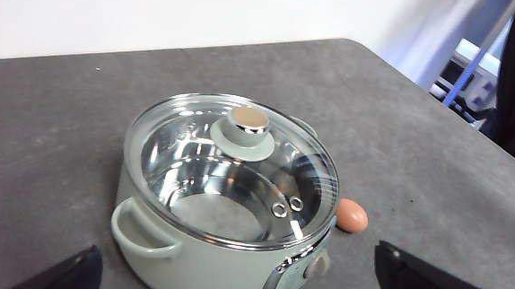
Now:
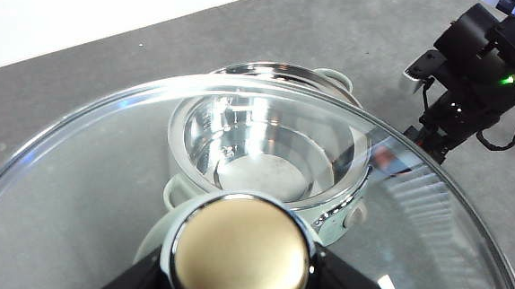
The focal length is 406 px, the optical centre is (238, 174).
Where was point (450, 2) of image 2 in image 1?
[395, 85]
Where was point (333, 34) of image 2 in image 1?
[291, 93]
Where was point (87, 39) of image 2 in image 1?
[39, 53]
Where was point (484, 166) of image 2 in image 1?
[426, 235]
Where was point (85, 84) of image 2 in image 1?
[29, 97]
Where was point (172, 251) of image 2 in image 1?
moved
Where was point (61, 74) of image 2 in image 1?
[3, 82]
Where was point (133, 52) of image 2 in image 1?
[88, 74]
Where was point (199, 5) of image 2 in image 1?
[164, 44]
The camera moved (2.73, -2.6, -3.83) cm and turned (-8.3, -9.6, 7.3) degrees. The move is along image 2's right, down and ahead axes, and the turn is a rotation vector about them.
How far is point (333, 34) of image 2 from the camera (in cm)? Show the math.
Same point in image 1: (291, 93)
Lens distortion: small
Without the rotation = (291, 93) rotated by (8.3, 9.6, -7.3) degrees = (350, 14)
Disparity in y = 14 − 34 = -20 px
Pixels from centre = 14 − 174 = -160 px
Depth = (focal length × move down − pixels from centre × move ahead) ÷ disparity = (406 × (-2.6) − (-160) × (-3.83)) ÷ (-20) = (-1055.6 − 612.8) ÷ (-20) = -1668.4 ÷ (-20) = 83.4 cm
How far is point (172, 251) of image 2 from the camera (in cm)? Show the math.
Same point in image 1: it moved, so can't triangulate
Depth ≈ 11.0 cm
